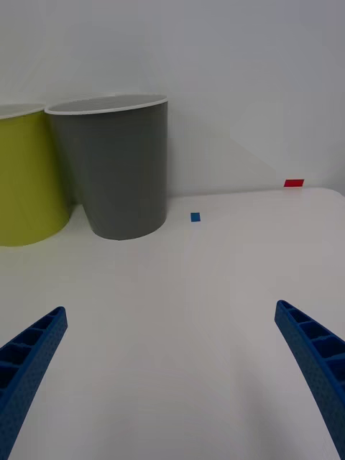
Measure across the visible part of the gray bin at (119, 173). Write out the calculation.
Actual span ~ 27.9 cm
Opposite edges: (106, 97), (106, 238)
Span in pixels = 238 - 97 = 141 px
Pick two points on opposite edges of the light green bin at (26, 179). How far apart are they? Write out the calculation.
Actual span ~ 27.3 cm
Opposite edges: (36, 104), (36, 242)
Span in pixels = 242 - 104 = 138 px
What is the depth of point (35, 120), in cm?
45.5
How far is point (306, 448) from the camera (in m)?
0.24
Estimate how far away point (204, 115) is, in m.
0.58
